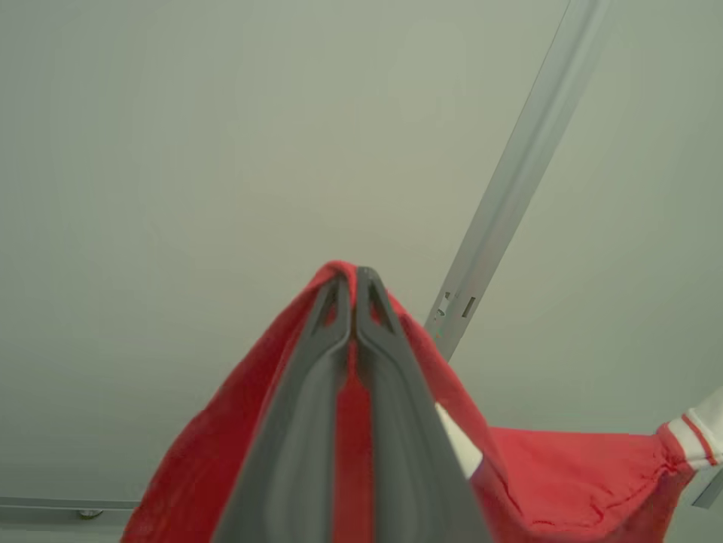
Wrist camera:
Could you check if the spot at pixel [201, 91] is closer to the camera than 10 cm? Answer in JSON. -> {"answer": false}
Does the gap between the lens and the spot at pixel [340, 121] exceed 20 cm? Answer in JSON. -> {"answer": true}
How far away from the viewer does the spot at pixel [514, 173] sit? Measure in centimeters. Answer in JSON. -> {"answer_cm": 50.5}
Which is further off, the spot at pixel [186, 379] or the spot at pixel [565, 334]? Answer in JSON. -> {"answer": "spot at pixel [565, 334]"}
What's the spatial distance between the spot at pixel [565, 334] and the spot at pixel [62, 476]? Measure in centimeters. Answer in JSON. -> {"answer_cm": 80.3}
Depth reading at the spot at pixel [319, 145]? Measure in centimeters. Answer in JSON. -> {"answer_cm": 41.2}
Please tell me the depth of the spot at pixel [62, 476] as seen from the camera. Measure in centimeters. Answer in JSON. -> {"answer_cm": 46.9}
